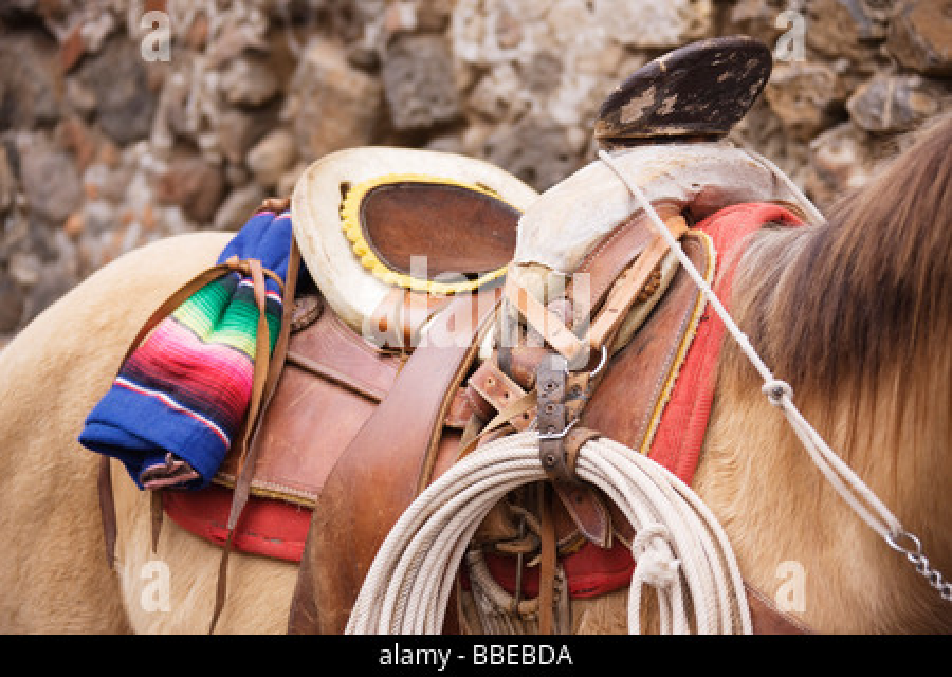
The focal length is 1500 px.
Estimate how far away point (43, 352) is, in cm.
167.8
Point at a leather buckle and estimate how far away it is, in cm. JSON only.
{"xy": [568, 445], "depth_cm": 120.7}
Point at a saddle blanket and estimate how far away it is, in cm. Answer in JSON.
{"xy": [591, 559], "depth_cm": 124.2}
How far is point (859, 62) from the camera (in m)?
2.030
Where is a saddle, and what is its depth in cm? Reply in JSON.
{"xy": [489, 343], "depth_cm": 138.5}
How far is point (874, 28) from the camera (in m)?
1.991
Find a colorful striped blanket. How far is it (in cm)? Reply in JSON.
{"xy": [195, 371], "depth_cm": 146.8}
